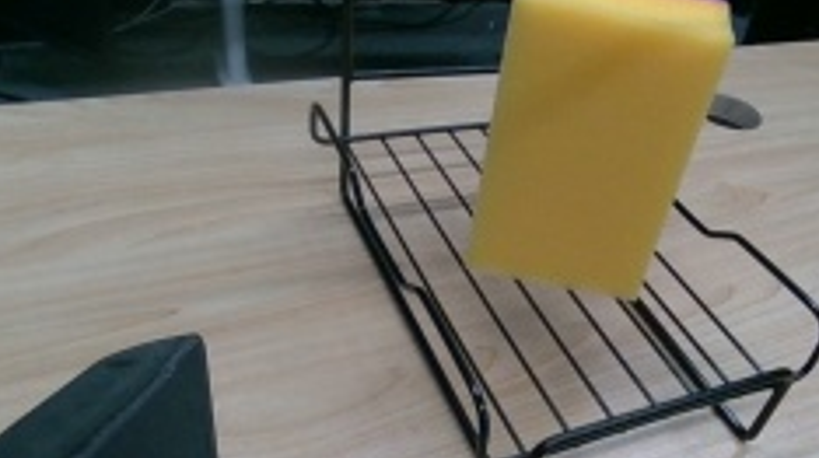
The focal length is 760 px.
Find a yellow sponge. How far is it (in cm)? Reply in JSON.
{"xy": [617, 40], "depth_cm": 23.4}
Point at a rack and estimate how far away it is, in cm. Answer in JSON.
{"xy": [565, 368], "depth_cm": 31.8}
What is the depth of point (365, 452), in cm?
27.4
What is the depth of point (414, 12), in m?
2.042
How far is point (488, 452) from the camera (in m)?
0.282
